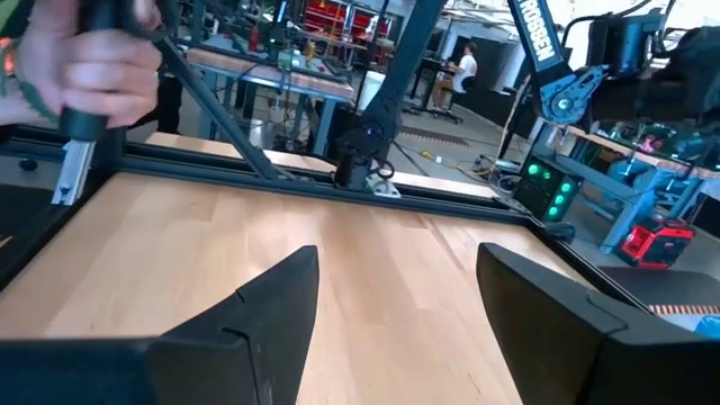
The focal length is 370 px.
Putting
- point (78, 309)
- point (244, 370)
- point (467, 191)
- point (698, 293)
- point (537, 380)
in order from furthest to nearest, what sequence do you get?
point (698, 293)
point (467, 191)
point (78, 309)
point (537, 380)
point (244, 370)

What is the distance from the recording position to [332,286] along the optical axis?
416 mm

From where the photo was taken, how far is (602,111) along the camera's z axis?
18.77 inches

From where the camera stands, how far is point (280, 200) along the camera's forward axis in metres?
0.572

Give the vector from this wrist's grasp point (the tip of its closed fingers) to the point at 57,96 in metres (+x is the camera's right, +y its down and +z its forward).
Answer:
(-0.223, -0.092, 0.148)

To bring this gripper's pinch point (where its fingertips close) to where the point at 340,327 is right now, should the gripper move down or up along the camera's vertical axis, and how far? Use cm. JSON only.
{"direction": "down", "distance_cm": 10.7}

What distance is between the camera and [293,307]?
0.260 ft

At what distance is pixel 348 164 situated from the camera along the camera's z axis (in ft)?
2.006

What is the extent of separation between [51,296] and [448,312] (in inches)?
15.24

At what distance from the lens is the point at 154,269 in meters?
0.367

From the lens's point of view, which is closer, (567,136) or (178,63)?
(178,63)

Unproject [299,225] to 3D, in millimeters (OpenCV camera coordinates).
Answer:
(-81, 36, 519)

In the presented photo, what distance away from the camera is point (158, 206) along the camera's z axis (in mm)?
473

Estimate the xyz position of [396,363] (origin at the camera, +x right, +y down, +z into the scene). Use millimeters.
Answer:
(36, 151, 337)

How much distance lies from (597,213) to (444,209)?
326.8 cm

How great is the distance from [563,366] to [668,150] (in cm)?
381.2

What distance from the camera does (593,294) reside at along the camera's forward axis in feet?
0.249

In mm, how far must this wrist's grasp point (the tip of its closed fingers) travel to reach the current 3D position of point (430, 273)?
399

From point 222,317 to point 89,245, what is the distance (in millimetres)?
402

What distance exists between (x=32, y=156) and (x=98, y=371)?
24.43 inches

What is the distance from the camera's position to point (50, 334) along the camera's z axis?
277 mm

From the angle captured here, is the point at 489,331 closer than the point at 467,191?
Yes

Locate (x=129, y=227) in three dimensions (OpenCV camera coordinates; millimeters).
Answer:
(-261, 32, 418)

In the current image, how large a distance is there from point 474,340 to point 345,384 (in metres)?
0.162

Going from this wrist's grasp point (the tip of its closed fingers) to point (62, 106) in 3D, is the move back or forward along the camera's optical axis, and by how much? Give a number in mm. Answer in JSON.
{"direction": "forward", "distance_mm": 148}

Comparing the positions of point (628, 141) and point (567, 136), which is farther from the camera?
point (567, 136)

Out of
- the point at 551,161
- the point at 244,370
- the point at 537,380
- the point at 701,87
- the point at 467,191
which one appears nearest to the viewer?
the point at 244,370
